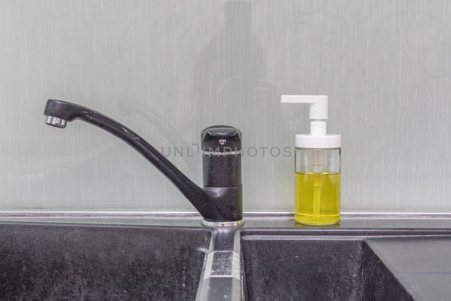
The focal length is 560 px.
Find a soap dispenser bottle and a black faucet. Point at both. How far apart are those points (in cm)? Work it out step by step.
Soap dispenser bottle: pixel (316, 166), depth ≈ 70.5 cm
Black faucet: pixel (214, 161), depth ≈ 69.0 cm
Gap across the image ≈ 12.8 cm
Depth gap = 70.5 - 69.0 = 1.5 cm
Total distance = √(gap across the image² + depth gap²) = √(12.8² + 1.5²) = 12.9 cm
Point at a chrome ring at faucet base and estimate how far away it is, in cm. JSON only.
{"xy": [222, 223], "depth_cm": 69.6}
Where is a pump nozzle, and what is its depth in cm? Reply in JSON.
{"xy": [315, 125], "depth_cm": 68.9}
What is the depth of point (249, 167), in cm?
76.8
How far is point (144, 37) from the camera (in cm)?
76.5
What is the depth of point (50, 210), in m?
0.778
